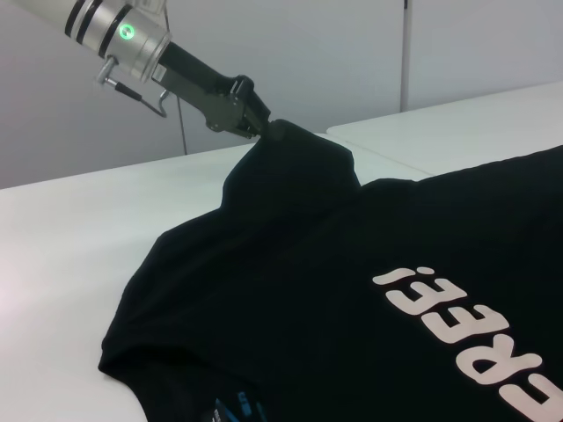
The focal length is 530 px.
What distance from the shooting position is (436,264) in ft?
1.46

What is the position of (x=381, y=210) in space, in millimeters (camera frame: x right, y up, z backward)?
(96, 2, -544)

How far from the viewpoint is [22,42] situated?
0.79 metres

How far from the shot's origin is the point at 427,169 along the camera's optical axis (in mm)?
667

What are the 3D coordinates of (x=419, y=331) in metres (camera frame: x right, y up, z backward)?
(0.089, -0.080, -0.362)

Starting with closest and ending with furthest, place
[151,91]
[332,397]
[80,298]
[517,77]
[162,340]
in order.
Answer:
[332,397] → [162,340] → [80,298] → [151,91] → [517,77]

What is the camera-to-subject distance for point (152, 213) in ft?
1.94

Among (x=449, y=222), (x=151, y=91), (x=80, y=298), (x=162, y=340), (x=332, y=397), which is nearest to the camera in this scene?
(x=332, y=397)

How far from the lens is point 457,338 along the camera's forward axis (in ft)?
1.16

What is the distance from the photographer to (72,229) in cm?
56.6

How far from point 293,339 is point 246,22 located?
641 millimetres

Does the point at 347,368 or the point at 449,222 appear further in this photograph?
the point at 449,222

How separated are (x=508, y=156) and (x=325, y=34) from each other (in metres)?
0.38

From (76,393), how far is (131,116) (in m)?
0.62

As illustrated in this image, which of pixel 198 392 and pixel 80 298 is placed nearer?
pixel 198 392

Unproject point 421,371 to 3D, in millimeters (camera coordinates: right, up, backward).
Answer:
(82, -96, -325)

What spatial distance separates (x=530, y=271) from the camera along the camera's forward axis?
426 millimetres

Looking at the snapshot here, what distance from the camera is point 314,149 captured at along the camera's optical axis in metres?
0.56

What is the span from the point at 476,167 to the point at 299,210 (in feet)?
0.82

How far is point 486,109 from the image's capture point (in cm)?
93.2

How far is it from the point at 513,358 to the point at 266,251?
0.22m

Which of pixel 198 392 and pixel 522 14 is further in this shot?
pixel 522 14

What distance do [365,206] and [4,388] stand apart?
35.5cm
